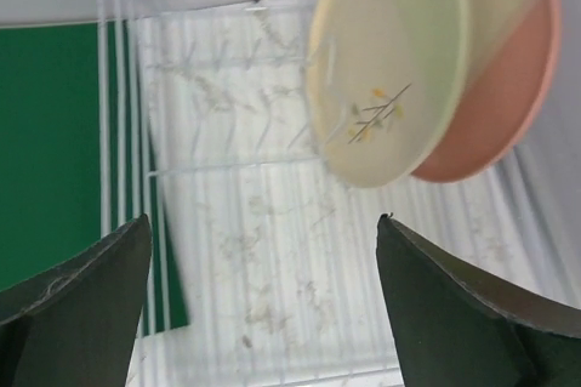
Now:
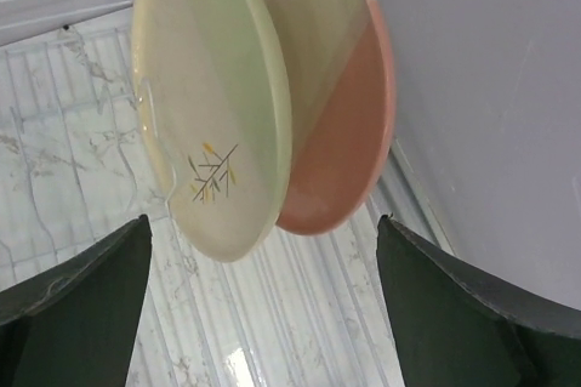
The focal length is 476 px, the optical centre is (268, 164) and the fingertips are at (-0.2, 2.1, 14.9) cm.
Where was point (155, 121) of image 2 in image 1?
[331, 72]
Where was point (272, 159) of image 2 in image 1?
[446, 89]
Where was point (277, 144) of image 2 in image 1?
[454, 77]
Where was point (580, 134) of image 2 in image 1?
out of view
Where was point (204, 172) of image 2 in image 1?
[367, 115]
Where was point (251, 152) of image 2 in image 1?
[425, 87]
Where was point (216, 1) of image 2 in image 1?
out of view
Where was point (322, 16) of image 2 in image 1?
out of view
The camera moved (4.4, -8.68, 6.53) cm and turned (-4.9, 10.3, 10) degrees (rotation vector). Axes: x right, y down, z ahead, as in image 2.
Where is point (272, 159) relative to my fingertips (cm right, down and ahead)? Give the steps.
Match in image 1: (446, 89)
Lens distortion: small
Without the rotation = (446, 89) rotated by (4.9, -10.3, -10) degrees = (338, 29)
Parallax in y = 29 - 159 = -130 px
Pixels from centre = 29 - 164 = -135 px
Depth = (focal length × move down - pixels from centre × move ahead) / parallax = (476 × (-8.68) - (-135) × 6.53) / (-130) = (-4131.68 - (-881.55)) / (-130) = -3250.13 / (-130) = 25.0 cm
Right of the camera = (x - centre x) × depth / focal length = (272 - 268) × 25.0 / 476 = 0.2 cm
Down from the camera = (y - centre y) × depth / focal length = (159 - 164) × 25.0 / 476 = -0.3 cm
Offset = (right, down, depth) - fingertips = (0.2, -0.3, 25.0) - (-0.2, 2.1, 14.9) = (0.4, -2.4, 10.1) cm
Between the fingers? no
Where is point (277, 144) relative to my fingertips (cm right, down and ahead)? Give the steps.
Match in image 1: (454, 77)
Lens distortion: small
Without the rotation = (454, 77) rotated by (4.9, -10.3, -10) degrees = (344, 17)
Parallax in y = 17 - 144 = -127 px
Pixels from centre = 17 - 164 = -147 px
Depth = (focal length × move down - pixels from centre × move ahead) / parallax = (476 × (-8.68) - (-147) × 6.53) / (-127) = (-4131.68 - (-959.91)) / (-127) = -3171.77 / (-127) = 25.0 cm
Right of the camera = (x - centre x) × depth / focal length = (277 - 268) × 25.0 / 476 = 0.5 cm
Down from the camera = (y - centre y) × depth / focal length = (144 - 164) × 25.0 / 476 = -1.1 cm
Offset = (right, down, depth) - fingertips = (0.5, -1.1, 25.0) - (-0.2, 2.1, 14.9) = (0.7, -3.2, 10.1) cm
Between the fingers? no
